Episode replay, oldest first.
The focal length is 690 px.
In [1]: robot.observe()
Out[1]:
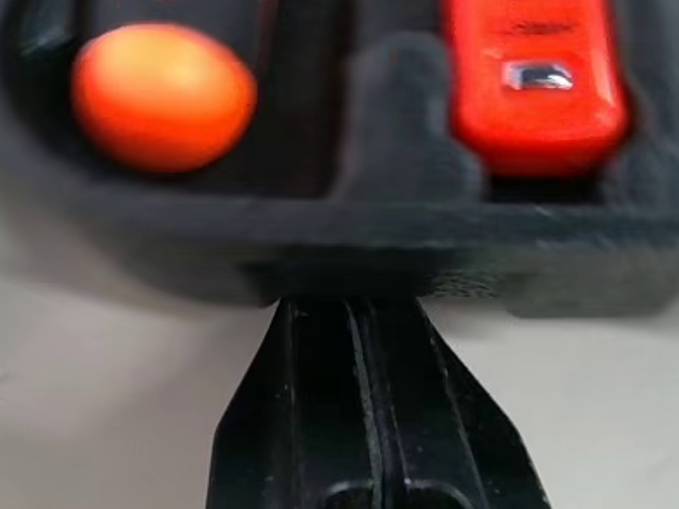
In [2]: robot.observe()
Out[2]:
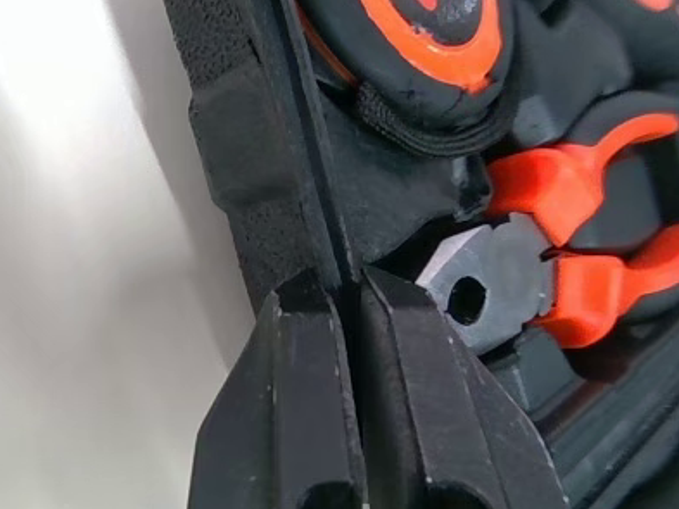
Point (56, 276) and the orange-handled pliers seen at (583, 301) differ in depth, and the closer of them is point (56, 276).
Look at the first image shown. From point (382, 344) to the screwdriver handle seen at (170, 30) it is 2.0 inches.
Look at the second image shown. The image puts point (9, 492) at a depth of 3.6 inches.
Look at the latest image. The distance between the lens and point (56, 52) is 4.4 inches.
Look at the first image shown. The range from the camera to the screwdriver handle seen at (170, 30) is 3.6 inches.
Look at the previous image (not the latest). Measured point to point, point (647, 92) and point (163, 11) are 2.5 inches apart.
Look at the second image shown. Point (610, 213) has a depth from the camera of 6.3 inches.
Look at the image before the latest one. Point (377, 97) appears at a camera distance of 3.4 inches.
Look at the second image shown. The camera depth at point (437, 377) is 2.8 inches.
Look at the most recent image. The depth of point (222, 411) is 2.7 inches.
